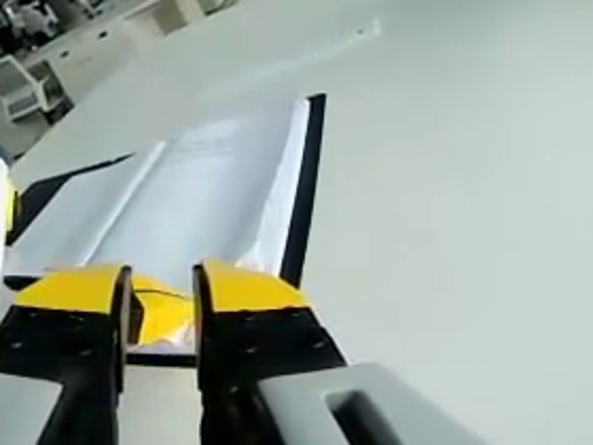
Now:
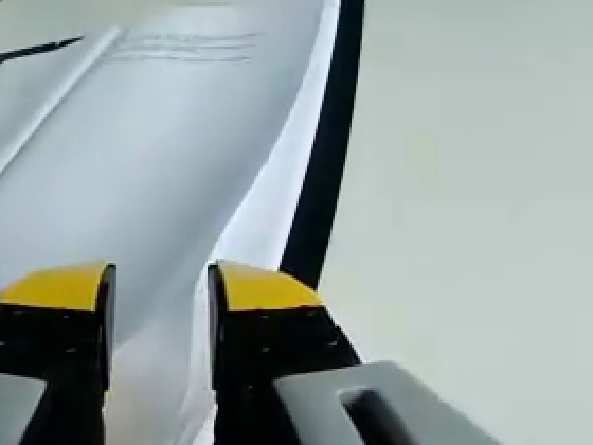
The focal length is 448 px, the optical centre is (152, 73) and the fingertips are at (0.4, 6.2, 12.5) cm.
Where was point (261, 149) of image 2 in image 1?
[253, 218]
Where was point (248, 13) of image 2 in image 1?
[239, 121]
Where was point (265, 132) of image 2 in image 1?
[254, 204]
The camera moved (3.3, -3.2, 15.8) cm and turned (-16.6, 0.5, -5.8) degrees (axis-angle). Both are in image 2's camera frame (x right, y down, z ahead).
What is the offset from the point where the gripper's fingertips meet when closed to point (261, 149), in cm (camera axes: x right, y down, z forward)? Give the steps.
Same point in image 1: (253, 218)
Lens distortion: too large to triangulate
Estimated depth ≈ 19.7 cm
Right of the camera ≈ 4.9 cm
Down from the camera ≈ 3.5 cm
From the fingertips = (right, down, depth) - fingertips = (4.9, 3.5, 19.7) - (0.4, 6.2, 12.5) = (4.5, -2.7, 7.2) cm
If I closed now, would that point be between the fingertips? no
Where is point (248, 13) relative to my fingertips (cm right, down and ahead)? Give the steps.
Same point in image 1: (239, 121)
Lens distortion: too large to triangulate
Estimated depth ≈ 31.4 cm
Right of the camera ≈ 6.9 cm
Down from the camera ≈ -4.2 cm
From the fingertips = (right, down, depth) - fingertips = (6.9, -4.2, 31.4) - (0.4, 6.2, 12.5) = (6.5, -10.4, 18.9) cm
If I closed now, would that point be between the fingertips? no
